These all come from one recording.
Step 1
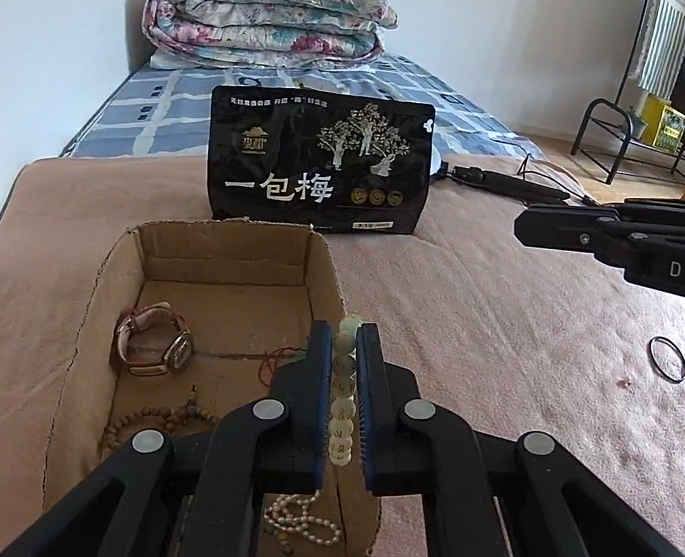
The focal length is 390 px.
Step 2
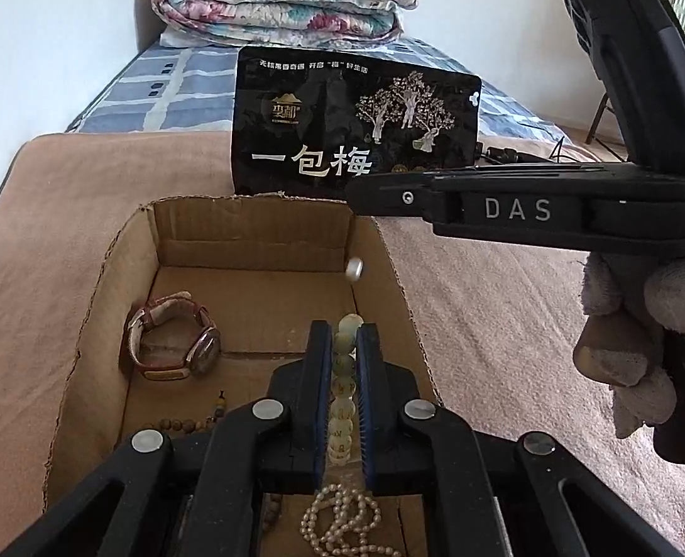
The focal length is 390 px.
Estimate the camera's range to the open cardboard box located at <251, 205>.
10.7in

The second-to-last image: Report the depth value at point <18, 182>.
14.6in

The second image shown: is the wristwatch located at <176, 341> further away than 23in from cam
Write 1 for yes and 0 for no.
0

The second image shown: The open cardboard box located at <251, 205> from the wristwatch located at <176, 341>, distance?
4.3in

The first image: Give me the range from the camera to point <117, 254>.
10.6in

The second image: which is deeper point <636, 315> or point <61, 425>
Point <61, 425>

